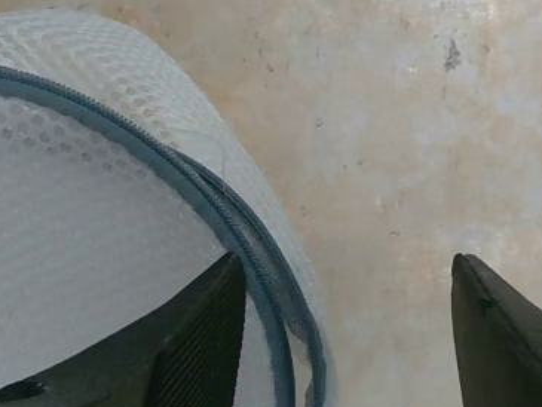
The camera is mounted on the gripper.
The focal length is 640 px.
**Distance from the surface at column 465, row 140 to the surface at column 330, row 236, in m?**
0.066

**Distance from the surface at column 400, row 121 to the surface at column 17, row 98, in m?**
0.145

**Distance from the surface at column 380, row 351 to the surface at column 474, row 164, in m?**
0.081

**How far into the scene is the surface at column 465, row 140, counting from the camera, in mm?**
246

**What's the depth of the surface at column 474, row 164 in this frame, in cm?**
24.5

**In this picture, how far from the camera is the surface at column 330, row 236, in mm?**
249

